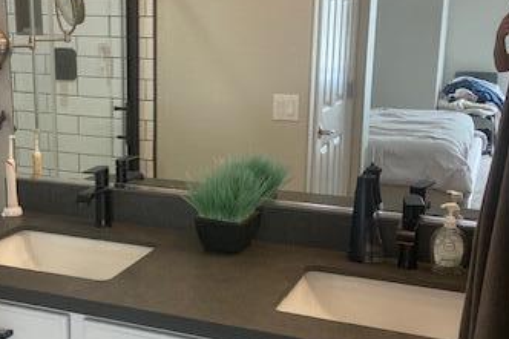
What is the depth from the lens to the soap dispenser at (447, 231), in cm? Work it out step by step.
Edge pixels: (447, 202), (447, 269)
Actual span across the line of sight ~ 15.9 cm
Span in pixels = 269 - 202 = 67 px
Focal length ~ 740 px
Depth = focal length * actual span / span in pixels = 740 * 15.9 / 67 = 175.6 cm
